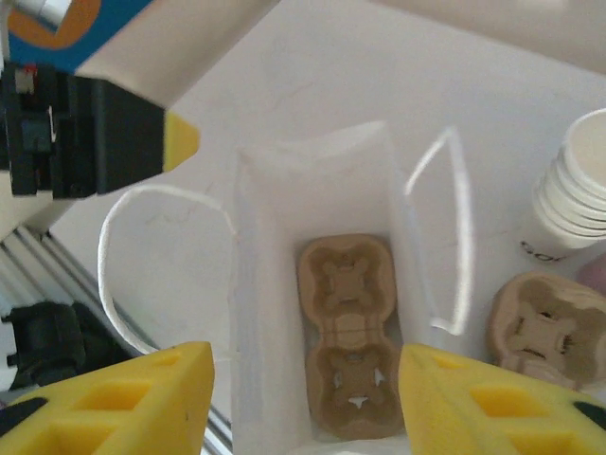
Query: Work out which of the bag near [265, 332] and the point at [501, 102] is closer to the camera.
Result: bag near [265, 332]
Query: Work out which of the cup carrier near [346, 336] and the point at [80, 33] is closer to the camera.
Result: cup carrier near [346, 336]
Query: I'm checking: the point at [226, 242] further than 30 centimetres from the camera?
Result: yes
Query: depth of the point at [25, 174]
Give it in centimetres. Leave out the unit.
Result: 18.0
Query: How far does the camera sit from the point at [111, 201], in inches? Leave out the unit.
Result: 24.7
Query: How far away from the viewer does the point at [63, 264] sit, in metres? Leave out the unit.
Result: 0.593
